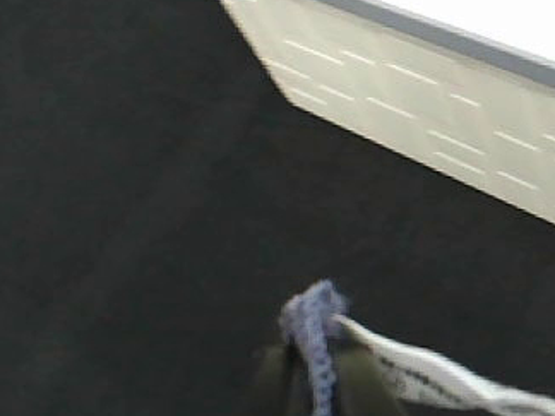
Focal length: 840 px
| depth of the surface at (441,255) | 482 millimetres |
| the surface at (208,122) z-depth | 578 millimetres |
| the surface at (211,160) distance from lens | 563 millimetres |
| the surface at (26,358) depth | 538 millimetres |
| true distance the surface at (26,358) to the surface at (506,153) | 318 millimetres |
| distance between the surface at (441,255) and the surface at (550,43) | 155 millimetres |
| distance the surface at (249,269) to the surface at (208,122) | 118 millimetres |
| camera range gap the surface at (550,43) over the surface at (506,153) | 93 millimetres |
